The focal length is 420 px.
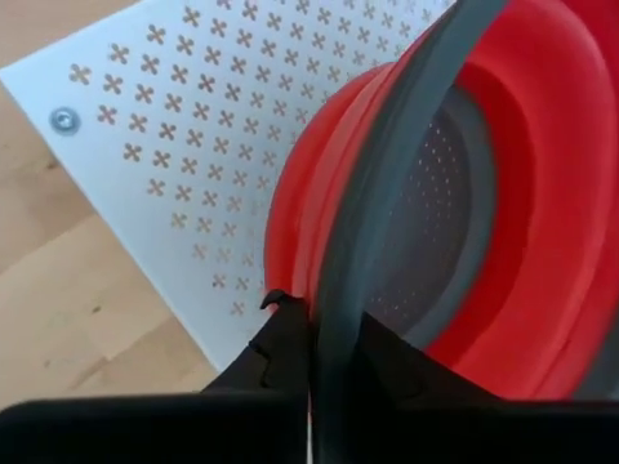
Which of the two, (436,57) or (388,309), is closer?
(436,57)

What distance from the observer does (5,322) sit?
25.3cm

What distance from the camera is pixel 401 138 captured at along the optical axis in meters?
0.082

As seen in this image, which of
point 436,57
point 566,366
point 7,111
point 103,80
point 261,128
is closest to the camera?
point 436,57

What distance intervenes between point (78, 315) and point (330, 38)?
0.781 ft

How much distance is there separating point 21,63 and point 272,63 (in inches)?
3.67

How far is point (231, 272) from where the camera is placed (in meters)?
0.181

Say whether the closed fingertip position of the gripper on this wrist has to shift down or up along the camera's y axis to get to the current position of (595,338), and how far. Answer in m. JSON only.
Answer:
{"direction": "down", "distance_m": 0.029}

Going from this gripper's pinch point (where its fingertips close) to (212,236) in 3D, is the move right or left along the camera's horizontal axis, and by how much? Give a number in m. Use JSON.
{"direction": "left", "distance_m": 0.043}

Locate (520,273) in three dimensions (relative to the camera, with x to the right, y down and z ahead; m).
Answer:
(0.100, 0.020, 0.206)

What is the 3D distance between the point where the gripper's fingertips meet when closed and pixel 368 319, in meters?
0.023

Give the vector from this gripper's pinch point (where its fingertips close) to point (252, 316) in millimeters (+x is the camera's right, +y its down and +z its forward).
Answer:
(-28, 18, 78)

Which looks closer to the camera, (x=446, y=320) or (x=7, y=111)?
(x=446, y=320)

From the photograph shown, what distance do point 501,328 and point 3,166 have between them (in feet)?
0.967

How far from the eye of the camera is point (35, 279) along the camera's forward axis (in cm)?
25.9

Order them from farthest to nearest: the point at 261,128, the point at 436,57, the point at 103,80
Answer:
the point at 261,128 → the point at 103,80 → the point at 436,57

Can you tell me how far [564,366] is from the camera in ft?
0.649

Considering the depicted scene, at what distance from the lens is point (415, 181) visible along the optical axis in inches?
6.99

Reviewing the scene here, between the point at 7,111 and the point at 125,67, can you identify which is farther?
the point at 7,111

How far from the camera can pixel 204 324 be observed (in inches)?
7.02

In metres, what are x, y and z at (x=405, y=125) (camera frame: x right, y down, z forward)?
(0.018, -0.020, 0.081)

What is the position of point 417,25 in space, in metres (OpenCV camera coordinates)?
(0.053, -0.102, 0.210)

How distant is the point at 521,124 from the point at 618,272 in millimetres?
82

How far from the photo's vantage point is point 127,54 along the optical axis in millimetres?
148

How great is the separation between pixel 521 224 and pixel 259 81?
0.138 metres

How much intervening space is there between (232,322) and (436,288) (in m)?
0.097

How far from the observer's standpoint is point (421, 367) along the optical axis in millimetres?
68
